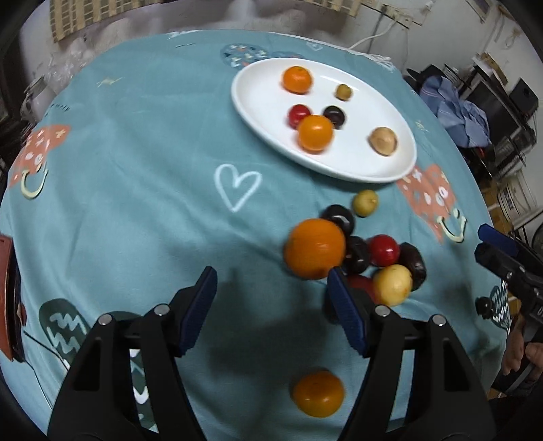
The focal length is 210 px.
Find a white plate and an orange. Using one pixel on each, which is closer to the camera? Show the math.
White plate: at (263, 103), depth ≈ 23.8 cm
Orange: at (315, 244), depth ≈ 13.5 cm
Depths: 13.5 < 23.8
Answer: orange
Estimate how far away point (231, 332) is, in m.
0.13
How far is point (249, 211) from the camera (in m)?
0.18
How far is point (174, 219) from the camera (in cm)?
16.1
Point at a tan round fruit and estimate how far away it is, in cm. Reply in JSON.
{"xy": [393, 282], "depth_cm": 14.0}
